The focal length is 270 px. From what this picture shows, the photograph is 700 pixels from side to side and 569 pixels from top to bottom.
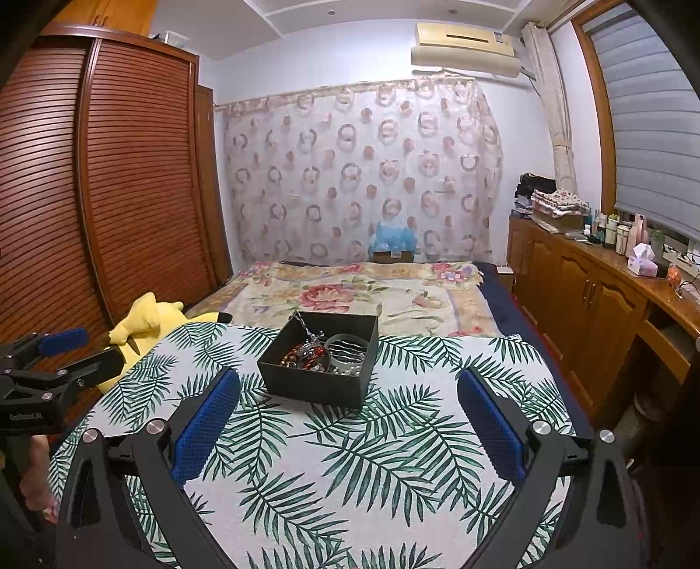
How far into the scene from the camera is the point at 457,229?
6.453ft

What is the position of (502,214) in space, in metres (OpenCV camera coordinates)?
(1.262, -0.665, 1.879)

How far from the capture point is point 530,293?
1583 millimetres

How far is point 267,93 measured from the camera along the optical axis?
5.735 feet

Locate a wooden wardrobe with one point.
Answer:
[110, 197]

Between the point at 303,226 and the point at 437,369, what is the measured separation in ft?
6.610

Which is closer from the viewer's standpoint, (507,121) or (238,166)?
(507,121)

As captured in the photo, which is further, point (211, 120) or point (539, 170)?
point (211, 120)

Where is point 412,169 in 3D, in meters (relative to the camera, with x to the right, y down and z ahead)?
(0.495, -0.972, 1.878)

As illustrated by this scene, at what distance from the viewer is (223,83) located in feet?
5.629

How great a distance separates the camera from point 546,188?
1.466 m

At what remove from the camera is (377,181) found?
77.35 inches

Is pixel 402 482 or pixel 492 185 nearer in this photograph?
pixel 402 482

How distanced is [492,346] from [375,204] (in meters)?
1.852

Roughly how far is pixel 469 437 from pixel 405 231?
194.4 cm

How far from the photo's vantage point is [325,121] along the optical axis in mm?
1800

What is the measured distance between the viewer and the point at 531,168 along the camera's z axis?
64.23 inches

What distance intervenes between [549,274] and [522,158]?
1036 millimetres
